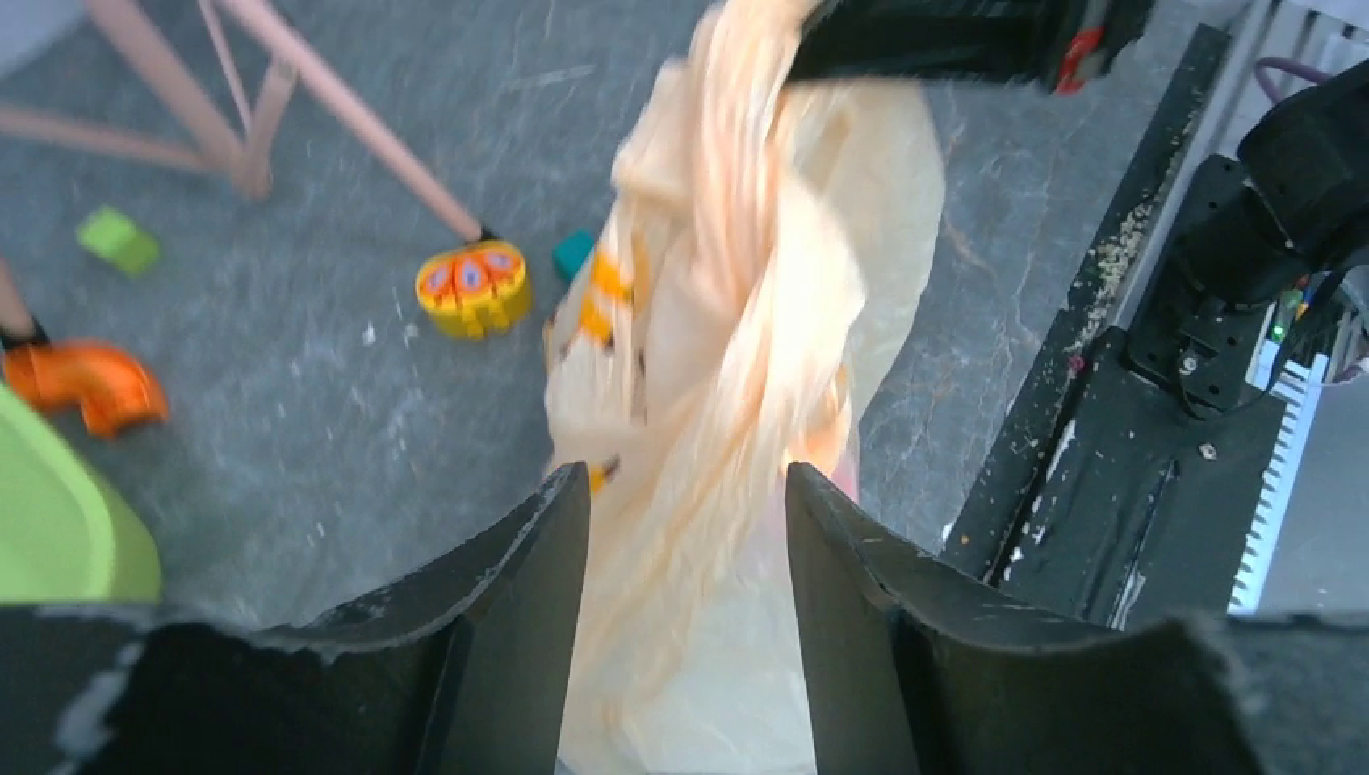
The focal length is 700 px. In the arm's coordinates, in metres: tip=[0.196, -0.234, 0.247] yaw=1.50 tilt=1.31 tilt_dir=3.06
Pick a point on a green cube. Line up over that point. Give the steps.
Green cube: at (112, 234)
Spot straight below the gripper: (684, 519)
Offset right in the image ≈ -0.337 m
Offset up in the image ≈ 0.212 m
Image right, in the arm's axes = (cos(yaw), sin(yaw)) = (cos(1.50), sin(1.50)) = (0.071, 0.997)
Image up, in the arm's axes = (-sin(yaw), cos(yaw)) = (-0.997, 0.071)
Move = offset right × image right + offset up × image up = -0.337 × (0.071, 0.997) + 0.212 × (-0.997, 0.071) = (-0.235, -0.321) m
Goal = tip + move = (0.196, -0.234) + (-0.235, -0.321) = (-0.039, -0.555) m
Length of the move = √((-0.235)² + (-0.321)²) = 0.398 m
Lined up before the move (within 0.02 m)? 0.398 ≥ 0.02, so no
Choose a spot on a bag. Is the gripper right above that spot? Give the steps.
Bag: at (777, 181)
Spot straight below the gripper: (684, 519)
Offset right in the image ≈ 0.025 m
Offset up in the image ≈ 0.088 m
Image right, in the arm's axes = (cos(yaw), sin(yaw)) = (cos(1.50), sin(1.50)) = (0.071, 0.997)
Image up, in the arm's axes = (-sin(yaw), cos(yaw)) = (-0.997, 0.071)
Move = offset right × image right + offset up × image up = 0.025 × (0.071, 0.997) + 0.088 × (-0.997, 0.071) = (-0.086, 0.031) m
Goal = tip + move = (0.196, -0.234) + (-0.086, 0.031) = (0.110, -0.203) m
Length of the move = √((-0.086)² + 0.031²) = 0.091 m
Lined up (within 0.02 m)? 0.091 ≥ 0.02, so no
